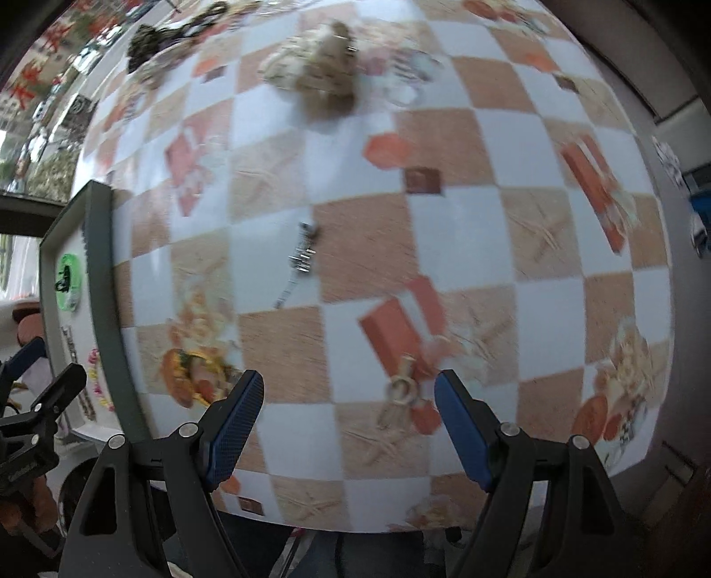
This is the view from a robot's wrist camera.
1. Which object lies further away from the lens, pixel (x=565, y=181) or pixel (x=133, y=175)?
pixel (x=133, y=175)
2. Is pixel (x=153, y=160) located more distant from the camera compared to pixel (x=496, y=265)? Write 1 for yes and 0 for no.
1
3. Please determine how far apart pixel (x=153, y=160) and pixel (x=273, y=412) are.
about 268 mm
